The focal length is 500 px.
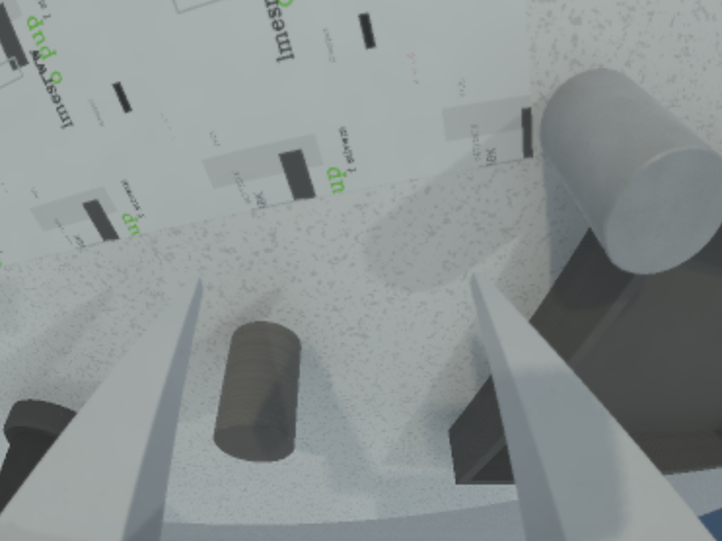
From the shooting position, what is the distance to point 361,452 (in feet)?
1.019

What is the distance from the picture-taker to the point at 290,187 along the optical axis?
0.576 ft

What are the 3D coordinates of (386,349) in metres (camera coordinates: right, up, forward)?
(0.012, -0.038, 0.238)

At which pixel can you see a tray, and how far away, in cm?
(691, 339), 24.5 cm

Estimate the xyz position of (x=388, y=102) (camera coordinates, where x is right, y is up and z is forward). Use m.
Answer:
(0.009, 0.054, 0.154)

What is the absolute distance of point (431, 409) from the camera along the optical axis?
0.909ft

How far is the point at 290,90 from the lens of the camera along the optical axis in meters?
0.151

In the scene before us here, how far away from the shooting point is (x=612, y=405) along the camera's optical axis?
0.285 m

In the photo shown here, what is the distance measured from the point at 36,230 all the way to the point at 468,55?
0.613 feet

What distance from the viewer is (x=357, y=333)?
0.230 m

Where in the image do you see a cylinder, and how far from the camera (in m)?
[635,170], 0.110 m

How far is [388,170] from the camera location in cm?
17.2

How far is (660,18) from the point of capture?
0.132 m

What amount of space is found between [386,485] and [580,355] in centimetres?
21.6

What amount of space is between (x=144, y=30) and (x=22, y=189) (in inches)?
3.58
